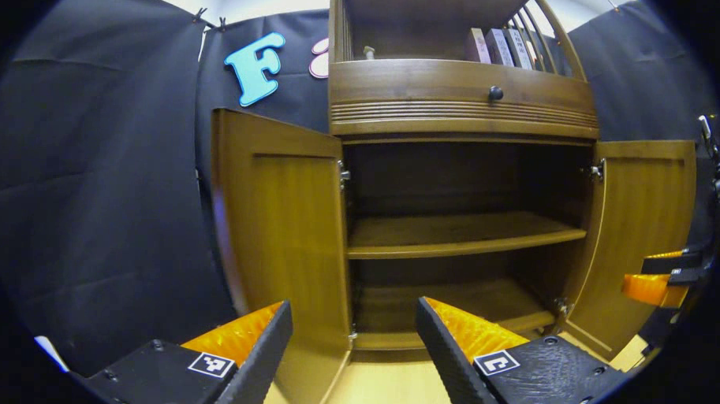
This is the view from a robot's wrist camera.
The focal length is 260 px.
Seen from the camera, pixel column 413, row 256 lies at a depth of 40.8 centimeters.
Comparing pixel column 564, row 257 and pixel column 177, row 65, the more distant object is pixel column 177, row 65.
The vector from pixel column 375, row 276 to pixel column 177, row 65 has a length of 107.2 centimeters.
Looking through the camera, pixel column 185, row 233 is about 67.6 centimeters away.
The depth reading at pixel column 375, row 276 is 79.4 centimeters.
